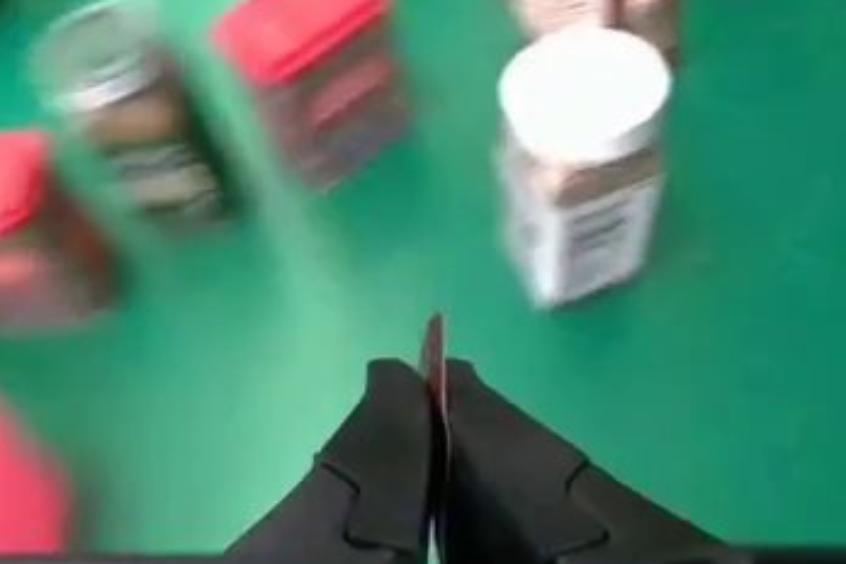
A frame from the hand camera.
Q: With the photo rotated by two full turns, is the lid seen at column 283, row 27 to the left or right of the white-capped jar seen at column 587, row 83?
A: Left
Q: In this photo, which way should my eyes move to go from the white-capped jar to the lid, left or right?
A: Left
